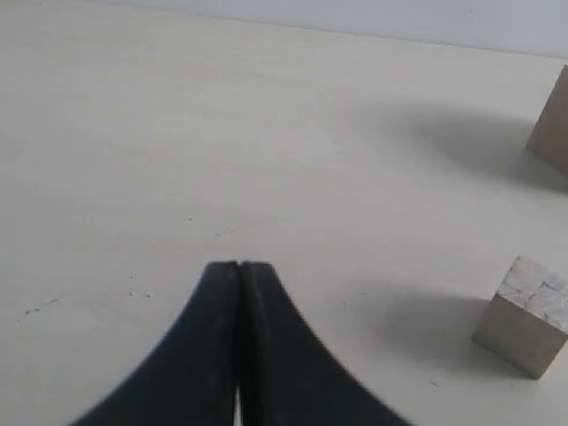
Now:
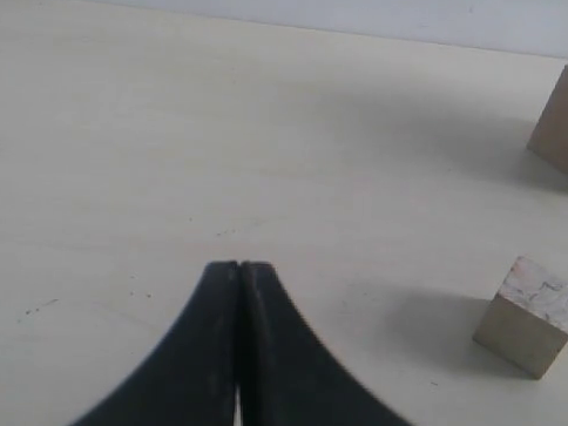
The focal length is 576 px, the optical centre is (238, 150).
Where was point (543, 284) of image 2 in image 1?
[543, 284]
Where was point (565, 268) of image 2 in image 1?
[564, 268]
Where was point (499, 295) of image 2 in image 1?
[498, 295]
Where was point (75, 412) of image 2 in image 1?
[73, 412]
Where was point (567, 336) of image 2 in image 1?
[566, 336]
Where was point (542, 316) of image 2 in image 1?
[541, 316]
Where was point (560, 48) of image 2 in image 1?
[560, 49]
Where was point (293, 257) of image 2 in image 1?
[292, 257]
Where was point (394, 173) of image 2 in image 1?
[394, 173]
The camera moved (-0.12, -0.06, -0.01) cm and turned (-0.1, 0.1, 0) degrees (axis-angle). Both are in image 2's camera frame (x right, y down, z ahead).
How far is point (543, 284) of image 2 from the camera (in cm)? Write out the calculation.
In image 1: (543, 284)
Lens distortion: small
With the camera's turn undone = (543, 284) rotated by (0.1, -0.1, 0) degrees = (542, 283)
Disparity in x = 542 - 543 = -1 px, too small to triangulate
Depth by eye: about 31.4 cm
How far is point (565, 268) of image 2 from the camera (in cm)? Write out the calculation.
In image 1: (564, 268)
Lens distortion: small
With the camera's turn undone = (564, 268) rotated by (0.1, -0.1, 0) degrees = (563, 267)
Disparity in x = 563 - 565 = -2 px, too small to triangulate
Depth by eye: about 38.3 cm
